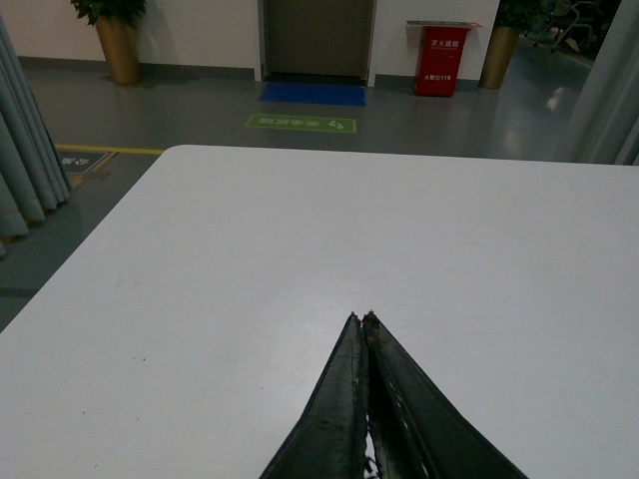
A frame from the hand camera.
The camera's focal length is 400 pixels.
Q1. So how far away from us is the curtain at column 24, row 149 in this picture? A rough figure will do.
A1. roughly 134 centimetres

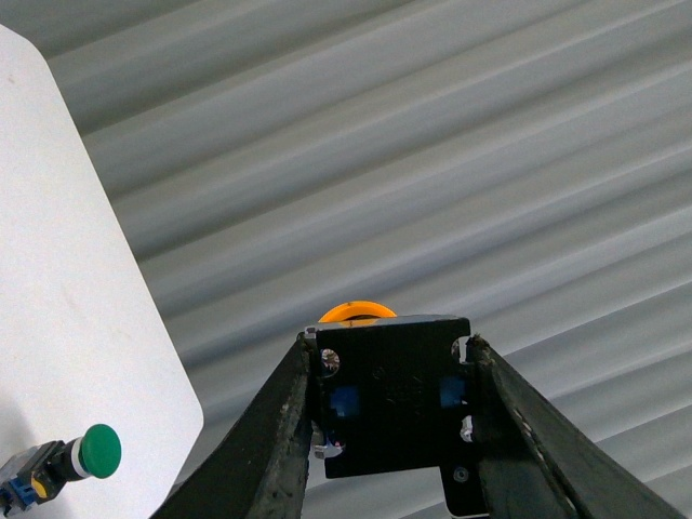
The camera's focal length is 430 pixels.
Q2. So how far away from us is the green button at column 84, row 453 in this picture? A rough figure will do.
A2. roughly 31 centimetres

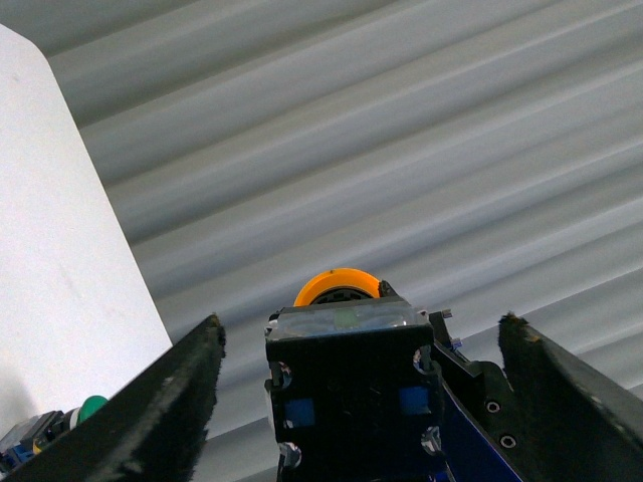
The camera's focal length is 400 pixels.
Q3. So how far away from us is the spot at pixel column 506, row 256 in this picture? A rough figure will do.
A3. roughly 90 centimetres

